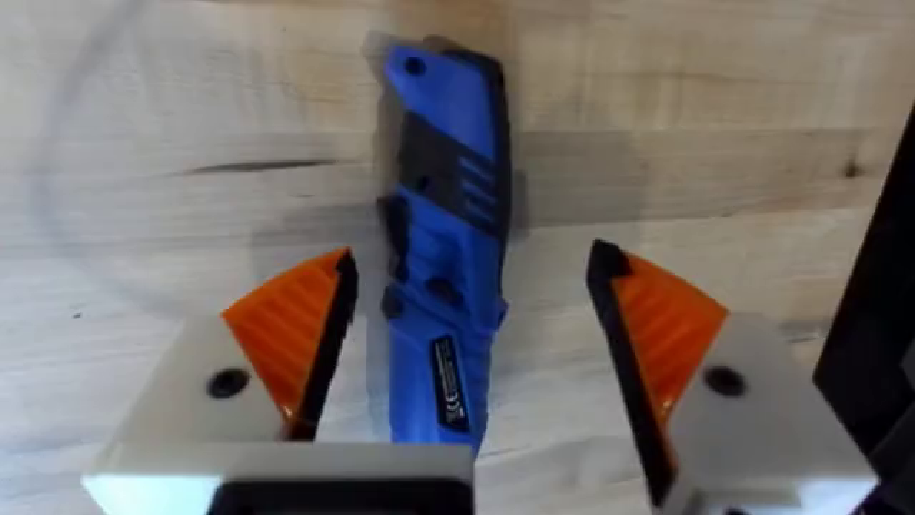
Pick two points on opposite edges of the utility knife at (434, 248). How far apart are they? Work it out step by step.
Actual size ≈ 4.8 cm
Edge pixels: (391, 247), (505, 250)
Size in pixels = √((505 − 391)² + (250 − 247)²) = 114 px
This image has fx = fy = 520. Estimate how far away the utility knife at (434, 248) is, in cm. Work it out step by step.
Distance from the camera = focal length × actual size ÷ size in pixels = 520 × 4.8 ÷ 114 = 21.9 cm
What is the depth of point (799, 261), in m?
0.330
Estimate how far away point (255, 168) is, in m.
0.216
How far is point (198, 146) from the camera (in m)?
0.206
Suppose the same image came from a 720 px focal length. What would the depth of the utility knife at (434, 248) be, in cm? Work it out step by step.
Distance from the camera = focal length × actual size ÷ size in pixels = 720 × 4.8 ÷ 114 = 30.3 cm
